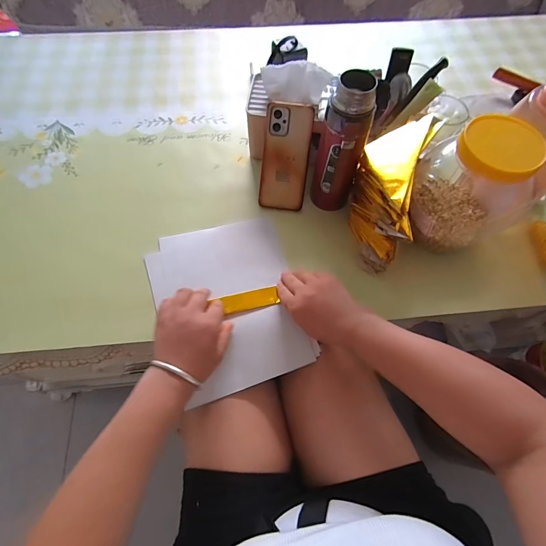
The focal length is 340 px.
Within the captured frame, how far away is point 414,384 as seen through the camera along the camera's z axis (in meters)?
0.377

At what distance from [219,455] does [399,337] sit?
280 millimetres

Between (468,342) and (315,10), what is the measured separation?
1.190m

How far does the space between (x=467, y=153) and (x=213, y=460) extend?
0.502m

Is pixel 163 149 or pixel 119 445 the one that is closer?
pixel 119 445

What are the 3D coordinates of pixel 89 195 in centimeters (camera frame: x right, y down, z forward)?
(-32.3, -13.5, 59.6)

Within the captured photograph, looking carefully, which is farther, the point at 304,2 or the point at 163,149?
the point at 304,2

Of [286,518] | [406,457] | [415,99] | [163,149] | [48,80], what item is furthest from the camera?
[48,80]

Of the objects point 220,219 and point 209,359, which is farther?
point 220,219

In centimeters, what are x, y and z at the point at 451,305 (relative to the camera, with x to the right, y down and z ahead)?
(27.9, 5.0, 52.9)

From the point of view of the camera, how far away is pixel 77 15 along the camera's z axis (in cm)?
111.1

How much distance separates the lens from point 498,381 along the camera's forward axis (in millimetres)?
338

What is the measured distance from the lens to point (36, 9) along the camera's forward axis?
1.084m

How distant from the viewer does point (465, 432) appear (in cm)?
34.4

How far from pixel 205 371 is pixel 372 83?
0.407 m

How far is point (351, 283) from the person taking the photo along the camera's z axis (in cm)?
54.4

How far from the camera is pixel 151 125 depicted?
680 mm

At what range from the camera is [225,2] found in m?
1.127

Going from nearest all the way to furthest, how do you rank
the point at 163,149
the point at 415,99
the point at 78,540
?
the point at 78,540, the point at 415,99, the point at 163,149

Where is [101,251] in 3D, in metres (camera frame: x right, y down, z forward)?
(-0.287, -0.036, 0.567)

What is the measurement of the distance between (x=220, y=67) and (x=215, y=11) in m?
0.573

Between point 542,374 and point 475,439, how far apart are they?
0.495 meters

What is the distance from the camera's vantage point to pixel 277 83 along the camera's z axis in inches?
22.33
